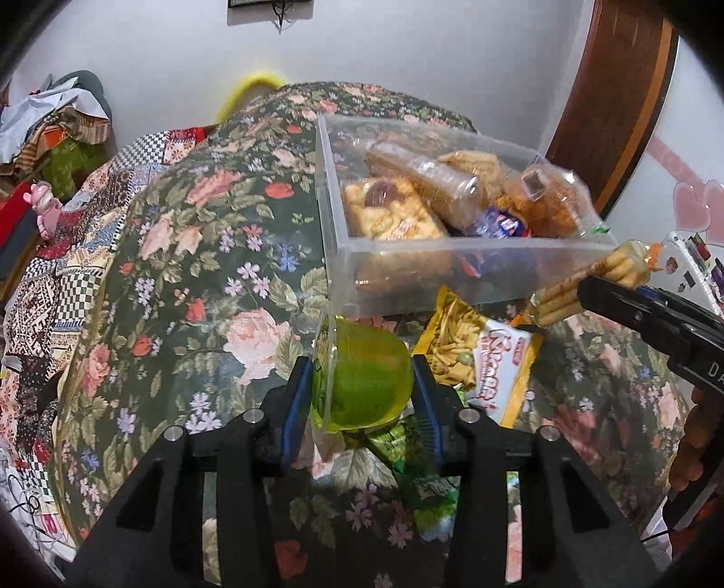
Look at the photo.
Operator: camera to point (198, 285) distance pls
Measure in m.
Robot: 0.173
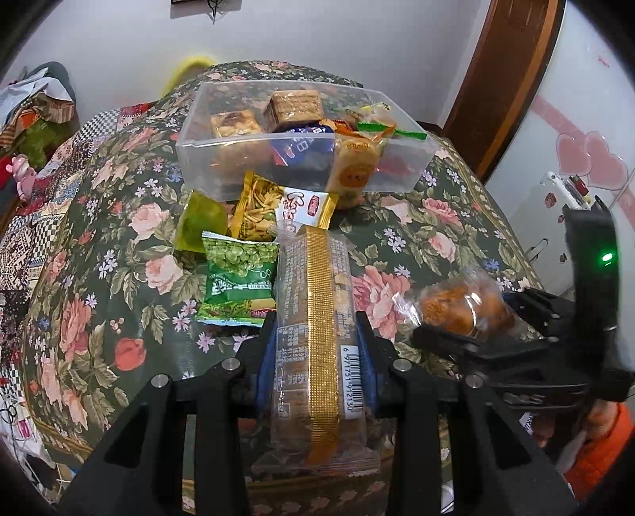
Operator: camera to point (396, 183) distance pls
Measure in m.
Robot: 0.260
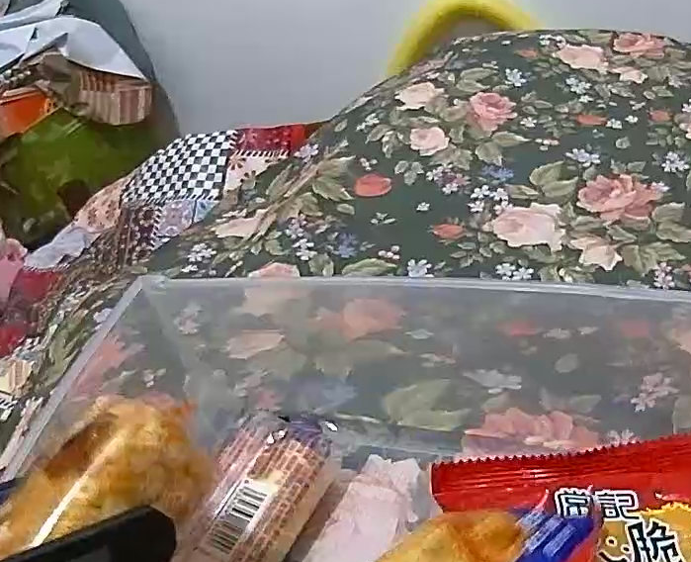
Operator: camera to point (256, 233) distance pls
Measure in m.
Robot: 0.491
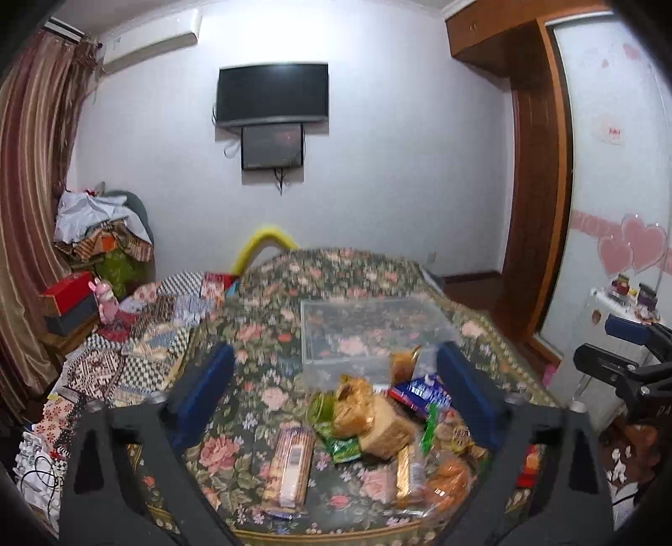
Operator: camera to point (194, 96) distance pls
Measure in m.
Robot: 1.232
